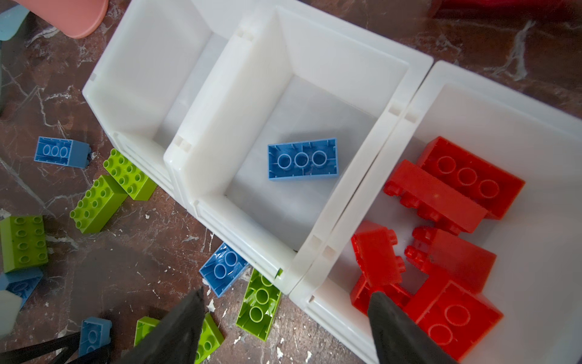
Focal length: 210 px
Reading the photo as a north-up map, which of the blue lego at pixel (225, 266) or the green brick at pixel (138, 185) would you reach first when walking in from its southern edge? Answer: the blue lego
If the green brick at pixel (138, 185) were pushed to the right in the image, would it end up nearer the photo's centre? Answer: yes
To move the green brick at pixel (138, 185) closer to the middle of the picture, which way would it have to go, right or left? Answer: right
Suppose the planner flips the frame vertically. Which side, right or left, holds the green lego at pixel (106, 196)? Answer: left
Which piece, left or right, would the green lego at pixel (106, 196) land in if the picture were sliced top to bottom at a point between the blue lego at pixel (225, 266) and the green lego at pixel (106, 196)? Answer: left
